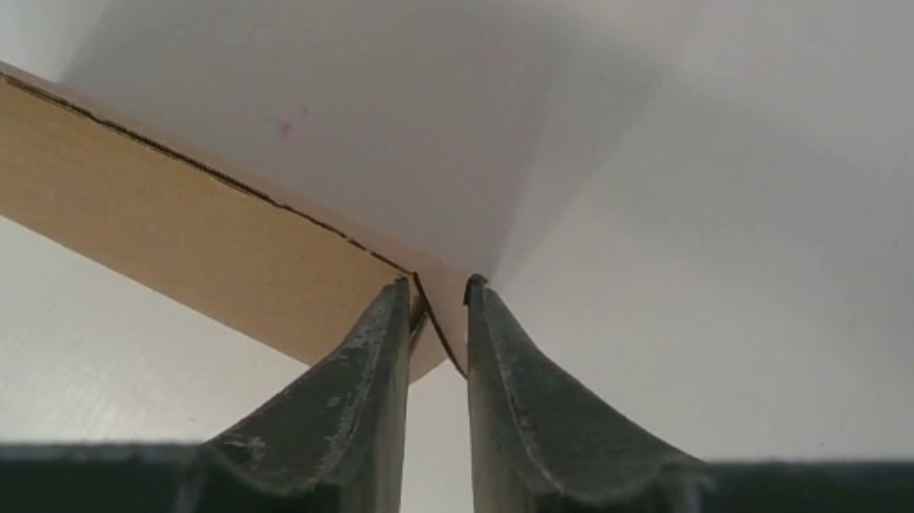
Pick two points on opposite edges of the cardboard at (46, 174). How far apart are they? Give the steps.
True span: about 3.3 cm
Endpoints: (23, 226), (79, 104)
Span in pixels = sqrt((79 - 23)^2 + (226 - 104)^2) = 134 px
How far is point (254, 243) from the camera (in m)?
0.173
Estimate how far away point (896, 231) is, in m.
0.285
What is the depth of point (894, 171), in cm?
28.8
